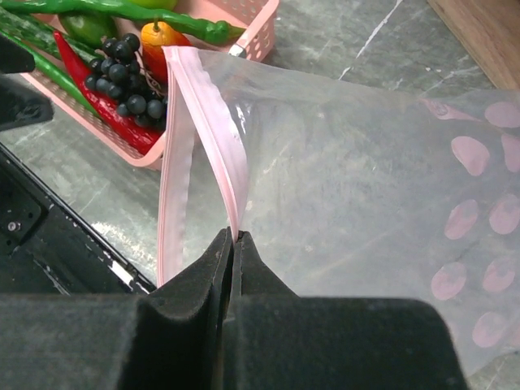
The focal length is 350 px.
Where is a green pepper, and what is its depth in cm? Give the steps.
Position in the image: (88, 26)
Endpoints: (66, 30), (117, 30)
Apparent size = 117 - 66 = 51 px
Physical size ≈ 5.4 cm
Depth = focal length × physical size / apparent size = 350 × 5.4 / 51 = 37.1 cm
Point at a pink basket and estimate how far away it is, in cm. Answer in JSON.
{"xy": [253, 42], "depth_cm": 32.6}
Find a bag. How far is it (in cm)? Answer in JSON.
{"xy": [393, 190], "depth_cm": 35.4}
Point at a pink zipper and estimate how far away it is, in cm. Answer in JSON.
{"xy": [192, 85], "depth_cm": 14.5}
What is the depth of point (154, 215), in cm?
39.2
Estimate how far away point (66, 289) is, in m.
0.391
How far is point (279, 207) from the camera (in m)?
0.371
